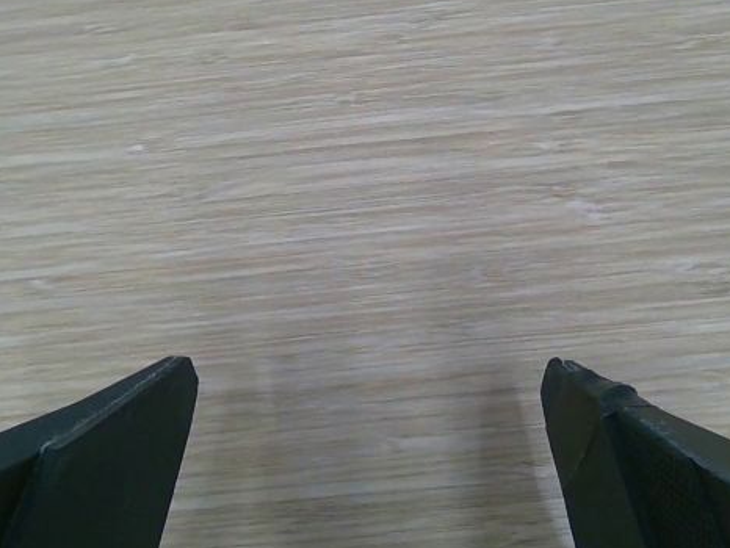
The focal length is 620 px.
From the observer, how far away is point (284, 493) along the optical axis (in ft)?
0.556

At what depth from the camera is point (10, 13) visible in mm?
253

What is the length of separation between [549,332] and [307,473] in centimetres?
8.3

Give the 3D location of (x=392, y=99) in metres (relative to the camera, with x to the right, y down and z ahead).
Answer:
(0.010, -0.062, 0.223)

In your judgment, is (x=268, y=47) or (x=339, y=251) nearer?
(x=339, y=251)

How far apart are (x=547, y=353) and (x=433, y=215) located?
0.189 feet

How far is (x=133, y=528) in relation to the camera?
114mm

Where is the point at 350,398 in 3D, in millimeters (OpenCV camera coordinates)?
(-4, 37, 180)

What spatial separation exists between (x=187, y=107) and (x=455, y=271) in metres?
0.116

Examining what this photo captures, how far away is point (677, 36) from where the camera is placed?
0.228 metres

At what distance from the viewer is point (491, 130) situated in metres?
0.215

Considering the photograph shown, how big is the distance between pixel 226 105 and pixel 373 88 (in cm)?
5.4

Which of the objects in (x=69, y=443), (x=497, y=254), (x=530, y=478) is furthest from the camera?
(x=497, y=254)

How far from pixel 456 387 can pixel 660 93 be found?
0.131 m

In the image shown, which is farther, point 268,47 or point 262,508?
point 268,47

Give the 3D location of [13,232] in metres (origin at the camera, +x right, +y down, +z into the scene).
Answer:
(-0.119, -0.014, 0.210)

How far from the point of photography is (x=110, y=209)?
0.693 feet

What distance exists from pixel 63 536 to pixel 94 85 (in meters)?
0.190

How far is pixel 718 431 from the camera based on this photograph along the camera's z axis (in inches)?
6.66

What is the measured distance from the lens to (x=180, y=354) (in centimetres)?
18.8

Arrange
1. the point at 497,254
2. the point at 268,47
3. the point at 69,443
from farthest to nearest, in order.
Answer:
the point at 268,47, the point at 497,254, the point at 69,443

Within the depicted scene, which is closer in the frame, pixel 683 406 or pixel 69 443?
pixel 69 443

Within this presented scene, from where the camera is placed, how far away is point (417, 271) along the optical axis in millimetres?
195
